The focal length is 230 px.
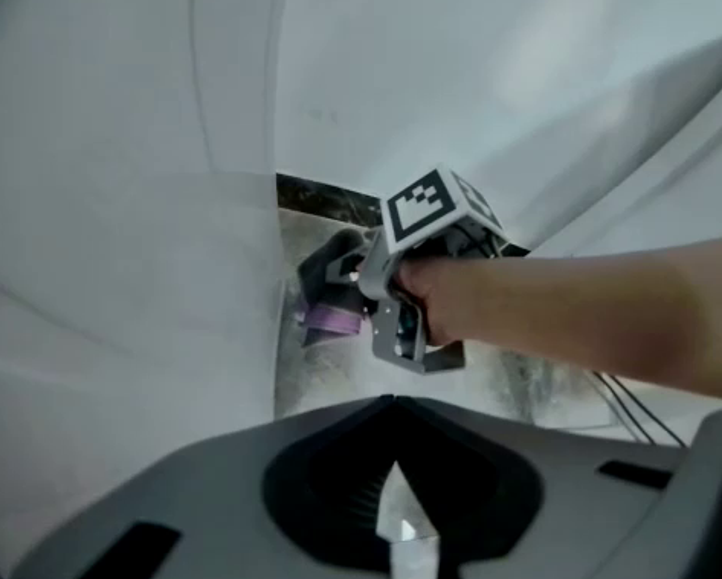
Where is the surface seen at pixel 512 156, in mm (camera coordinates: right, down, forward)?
(239, -220, 292)

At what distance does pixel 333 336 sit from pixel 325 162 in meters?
0.287

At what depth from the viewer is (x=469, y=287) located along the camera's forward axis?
0.447 ft

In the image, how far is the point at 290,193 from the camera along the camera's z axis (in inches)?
17.02

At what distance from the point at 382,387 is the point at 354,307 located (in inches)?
7.84

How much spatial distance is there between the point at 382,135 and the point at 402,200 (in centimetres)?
21.3

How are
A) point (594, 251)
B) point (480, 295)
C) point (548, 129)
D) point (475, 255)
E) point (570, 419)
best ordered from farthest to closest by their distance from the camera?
point (570, 419) > point (594, 251) > point (548, 129) > point (475, 255) > point (480, 295)

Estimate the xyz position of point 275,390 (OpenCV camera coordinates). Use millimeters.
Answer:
(-138, 158, 347)

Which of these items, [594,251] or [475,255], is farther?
[594,251]

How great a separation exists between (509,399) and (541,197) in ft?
1.435

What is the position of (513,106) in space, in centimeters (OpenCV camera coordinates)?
(20.3, -25.9, 22.4)

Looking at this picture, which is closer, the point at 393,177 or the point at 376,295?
the point at 376,295

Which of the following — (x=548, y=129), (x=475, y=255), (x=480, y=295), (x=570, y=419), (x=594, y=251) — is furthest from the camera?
(x=570, y=419)

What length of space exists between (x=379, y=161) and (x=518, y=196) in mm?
270

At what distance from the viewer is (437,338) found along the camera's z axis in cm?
16.5

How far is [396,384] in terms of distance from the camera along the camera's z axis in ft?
1.280

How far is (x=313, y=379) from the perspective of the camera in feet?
1.202

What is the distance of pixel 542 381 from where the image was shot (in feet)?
1.482

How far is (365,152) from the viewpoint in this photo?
1.112 feet

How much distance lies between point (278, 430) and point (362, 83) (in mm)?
364

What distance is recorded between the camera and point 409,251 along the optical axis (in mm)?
175

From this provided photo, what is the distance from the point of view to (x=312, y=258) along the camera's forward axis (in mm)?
306

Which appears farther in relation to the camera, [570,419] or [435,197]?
[570,419]
